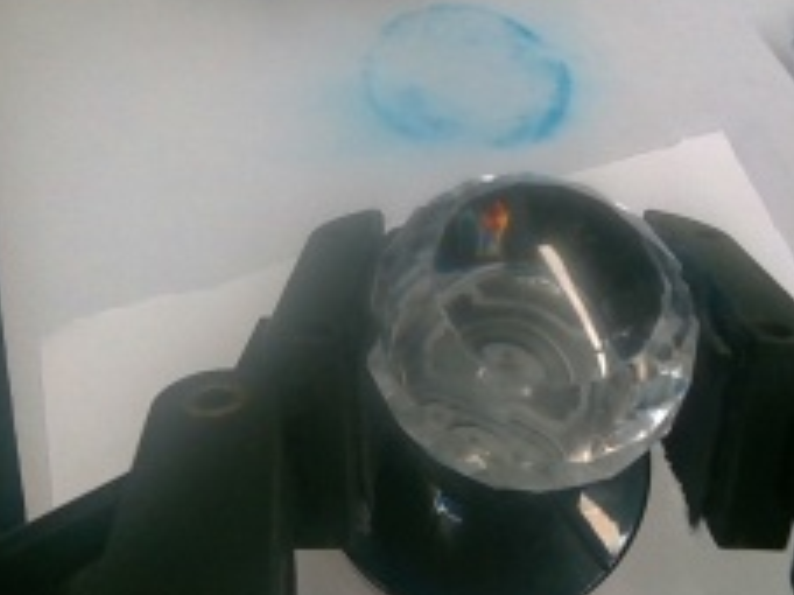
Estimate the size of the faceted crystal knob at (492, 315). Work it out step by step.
True size: about 3.7 cm
Edge pixels: (381, 260), (678, 409)
Size in pixels = sqrt((678 - 381)^2 + (409 - 260)^2) = 332 px
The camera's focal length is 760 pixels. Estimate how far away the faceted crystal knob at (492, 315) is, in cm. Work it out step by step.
Depth = focal length * true size / size in pixels = 760 * 3.7 / 332 = 8.5 cm
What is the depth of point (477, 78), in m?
0.179
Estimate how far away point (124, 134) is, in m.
0.165
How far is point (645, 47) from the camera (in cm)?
18.7
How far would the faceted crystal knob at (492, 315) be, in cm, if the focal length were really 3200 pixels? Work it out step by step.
Depth = focal length * true size / size in pixels = 3200 * 3.7 / 332 = 35.7 cm
